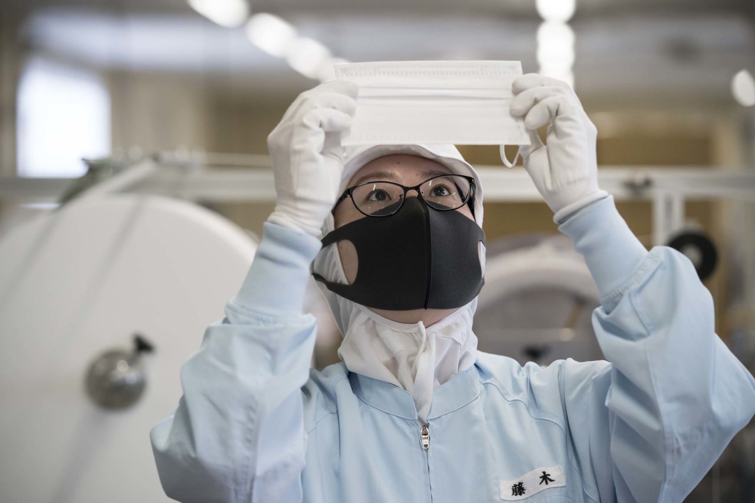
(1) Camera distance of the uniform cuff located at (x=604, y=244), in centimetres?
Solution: 88.2
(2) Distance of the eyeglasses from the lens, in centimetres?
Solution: 97.6
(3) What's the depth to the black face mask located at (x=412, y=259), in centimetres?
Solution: 93.8
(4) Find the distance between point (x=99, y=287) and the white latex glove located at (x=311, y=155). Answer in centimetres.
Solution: 50.0
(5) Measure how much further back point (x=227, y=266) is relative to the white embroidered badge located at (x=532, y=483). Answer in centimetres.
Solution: 33.0
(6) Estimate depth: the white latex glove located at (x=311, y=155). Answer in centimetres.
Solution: 88.9
